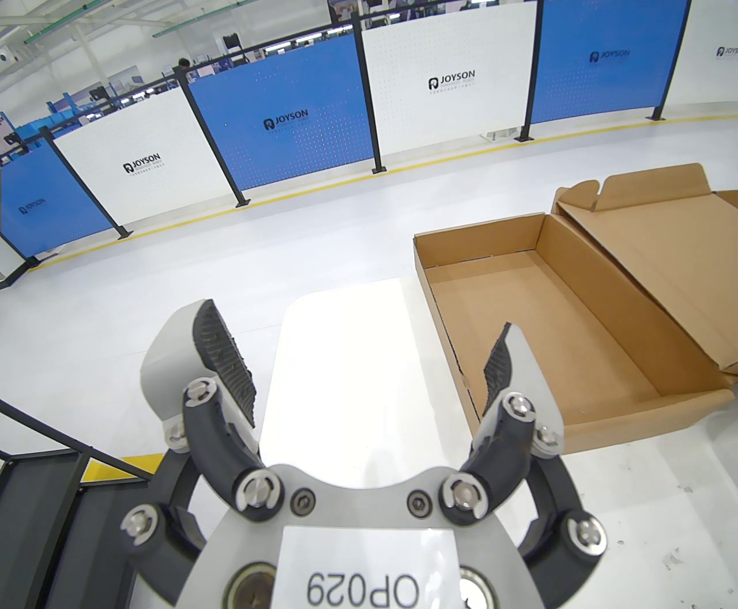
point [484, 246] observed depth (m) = 0.44
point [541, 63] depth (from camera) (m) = 2.00
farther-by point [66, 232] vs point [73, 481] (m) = 1.81
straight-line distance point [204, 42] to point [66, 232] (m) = 2.34
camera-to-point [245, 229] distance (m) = 2.20
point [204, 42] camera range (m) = 2.58
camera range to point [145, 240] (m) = 2.45
